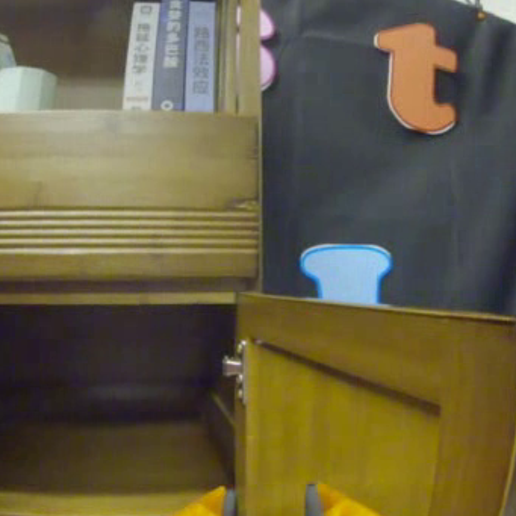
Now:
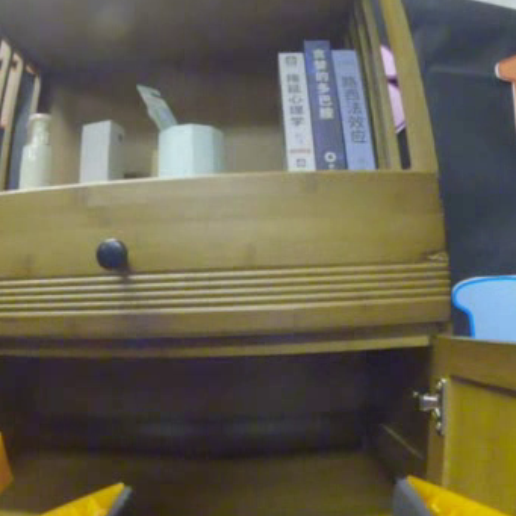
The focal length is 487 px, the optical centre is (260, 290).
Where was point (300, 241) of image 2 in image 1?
[92, 182]
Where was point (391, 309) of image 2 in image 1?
[187, 259]
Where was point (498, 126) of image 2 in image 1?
[370, 95]
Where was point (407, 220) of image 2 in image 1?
[217, 165]
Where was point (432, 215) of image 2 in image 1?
[245, 161]
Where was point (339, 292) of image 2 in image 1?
[130, 239]
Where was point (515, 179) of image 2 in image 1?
[381, 149]
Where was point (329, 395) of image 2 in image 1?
[161, 362]
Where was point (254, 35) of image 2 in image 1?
out of view
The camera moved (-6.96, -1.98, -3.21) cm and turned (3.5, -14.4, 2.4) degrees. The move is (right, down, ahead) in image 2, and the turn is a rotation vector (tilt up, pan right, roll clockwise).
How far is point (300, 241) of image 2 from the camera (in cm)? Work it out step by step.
In image 1: (92, 182)
Lens distortion: too large to triangulate
Estimated depth ≈ 38.9 cm
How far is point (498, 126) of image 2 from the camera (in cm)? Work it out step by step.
In image 1: (370, 95)
Lens distortion: too large to triangulate
Estimated depth ≈ 82.0 cm
